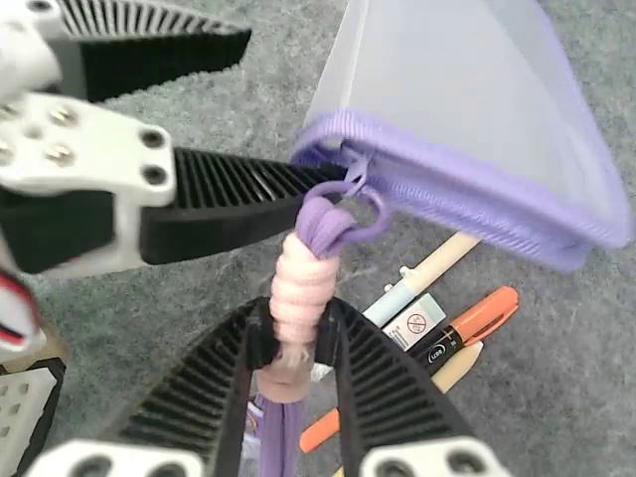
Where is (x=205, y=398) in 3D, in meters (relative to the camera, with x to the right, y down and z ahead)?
(-0.024, 0.032, 0.089)

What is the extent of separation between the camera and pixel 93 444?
7.3 centimetres

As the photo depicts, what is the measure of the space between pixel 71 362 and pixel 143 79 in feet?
0.539

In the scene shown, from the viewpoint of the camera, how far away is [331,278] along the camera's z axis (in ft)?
0.405

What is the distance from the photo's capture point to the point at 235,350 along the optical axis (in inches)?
4.25

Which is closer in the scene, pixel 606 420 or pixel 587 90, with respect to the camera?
pixel 606 420

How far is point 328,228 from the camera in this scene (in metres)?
0.115

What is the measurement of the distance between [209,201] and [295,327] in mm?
41

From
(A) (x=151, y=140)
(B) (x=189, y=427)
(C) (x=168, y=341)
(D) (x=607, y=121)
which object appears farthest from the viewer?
(D) (x=607, y=121)

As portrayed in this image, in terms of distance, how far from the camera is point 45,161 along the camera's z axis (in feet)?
0.305

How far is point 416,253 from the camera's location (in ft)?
0.854

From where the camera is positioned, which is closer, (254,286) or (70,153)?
(70,153)

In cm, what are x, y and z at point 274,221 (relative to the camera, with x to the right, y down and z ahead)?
(-1.5, -0.5, 12.5)

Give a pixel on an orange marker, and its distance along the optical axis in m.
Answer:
(477, 318), 0.246 m

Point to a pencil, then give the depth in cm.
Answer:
[457, 369], 24.0 cm

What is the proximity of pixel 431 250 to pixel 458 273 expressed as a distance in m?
0.020

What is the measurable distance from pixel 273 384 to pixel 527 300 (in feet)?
0.604

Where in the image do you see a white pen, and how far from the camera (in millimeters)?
(412, 288), 247 millimeters

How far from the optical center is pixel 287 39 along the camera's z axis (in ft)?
0.934

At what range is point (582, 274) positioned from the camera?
0.264 meters
